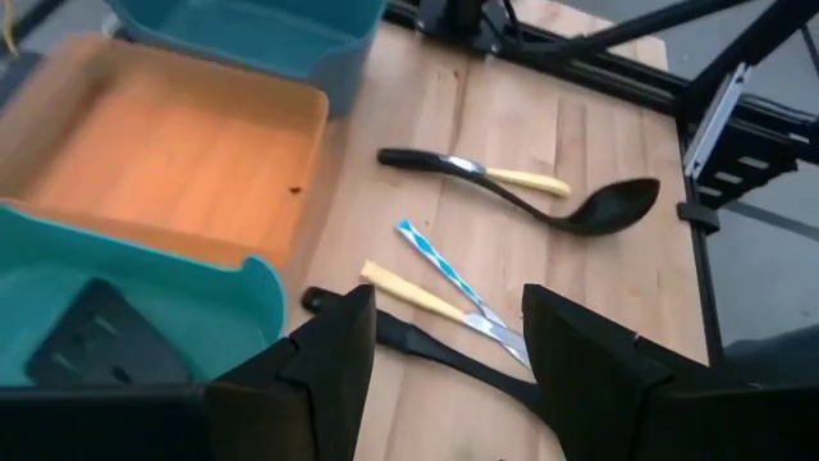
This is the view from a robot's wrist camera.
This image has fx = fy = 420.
Query: Before approaching the black-handled utensil at pixel 399,334, how far must I move horizontally and vertically to be lined up?
[A] 0.9 inches left / 6.3 inches down
[B] 0.9 inches right / 6.3 inches down
[C] 0.9 inches right / 6.3 inches up
[D] 0.9 inches left / 6.3 inches up
Result: [A]
Query: Before approaching the blade at pixel 479,322, how far must I move horizontally and vertically to be lined up?
[A] 2.2 inches right / 6.7 inches down
[B] 2.2 inches left / 6.7 inches up
[C] 2.2 inches left / 6.7 inches down
[D] 2.2 inches right / 6.7 inches up
Result: [A]
Query: Which way should I jog the tool to line it up with the handle at pixel 544,183, left or right?
[A] left
[B] right
Result: [B]
